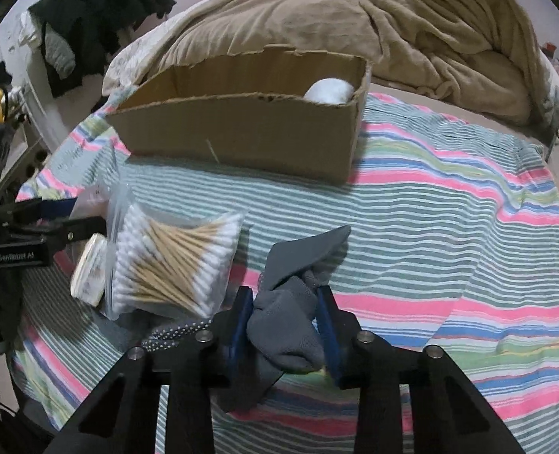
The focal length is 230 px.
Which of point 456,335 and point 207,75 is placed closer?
point 456,335

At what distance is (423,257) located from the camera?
120mm

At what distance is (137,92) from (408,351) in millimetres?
335

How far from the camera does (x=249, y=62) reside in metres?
0.213

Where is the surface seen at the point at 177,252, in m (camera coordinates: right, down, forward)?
(-0.053, 0.013, 0.114)

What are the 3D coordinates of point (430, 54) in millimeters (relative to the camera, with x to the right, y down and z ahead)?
(274, -319, 273)

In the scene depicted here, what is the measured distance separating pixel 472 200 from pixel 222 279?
0.177 meters

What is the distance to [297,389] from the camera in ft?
0.327

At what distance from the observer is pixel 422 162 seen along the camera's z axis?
0.159 m

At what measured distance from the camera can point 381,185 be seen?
15.7 cm

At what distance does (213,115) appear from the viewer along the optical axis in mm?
146

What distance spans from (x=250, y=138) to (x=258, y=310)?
114 mm

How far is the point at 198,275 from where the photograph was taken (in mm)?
111

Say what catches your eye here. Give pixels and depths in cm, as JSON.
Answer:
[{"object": "small cream packet", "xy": [88, 271], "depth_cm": 11.1}, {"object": "cardboard box", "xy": [241, 134], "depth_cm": 15.5}, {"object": "gray sock", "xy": [288, 325], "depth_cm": 9.9}, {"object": "striped sheet", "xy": [457, 249], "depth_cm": 11.4}]

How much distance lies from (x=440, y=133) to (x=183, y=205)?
284 millimetres

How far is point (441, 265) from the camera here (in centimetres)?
11.3

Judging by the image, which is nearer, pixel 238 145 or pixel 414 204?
pixel 414 204

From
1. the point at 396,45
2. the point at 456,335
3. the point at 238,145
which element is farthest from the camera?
the point at 396,45
